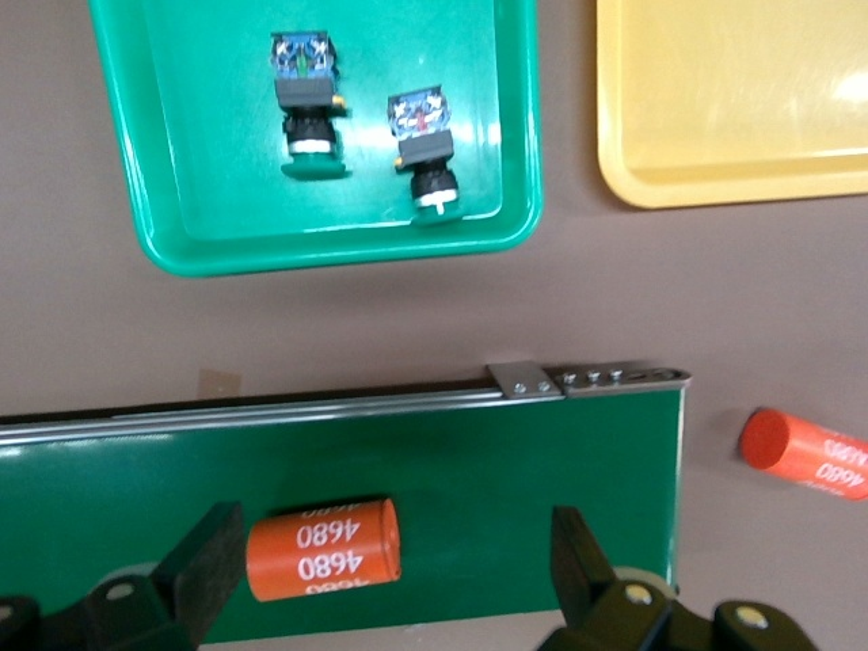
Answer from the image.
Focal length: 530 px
Q1. Does the green tray located at (219, 209) appear on the left or right relative to the tool tip? Reply in plain English.
A1. Going by the photo, left.

Q2. tcp to the green tray located at (219, 209) along the approach axis, how far
Use cm. Reply in plain English.
A2. That'd be 19.4 cm.

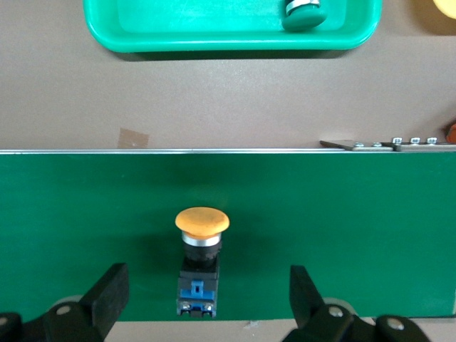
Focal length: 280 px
Q3. Does the green tray located at (124, 25) appear on the left or right relative to the tool tip? Reply in plain English.
A3. Going by the photo, left.

Q4. tcp to the green tray located at (124, 25) along the approach axis, how far
Use cm. Reply in plain English.
A4. That'd be 11.2 cm.

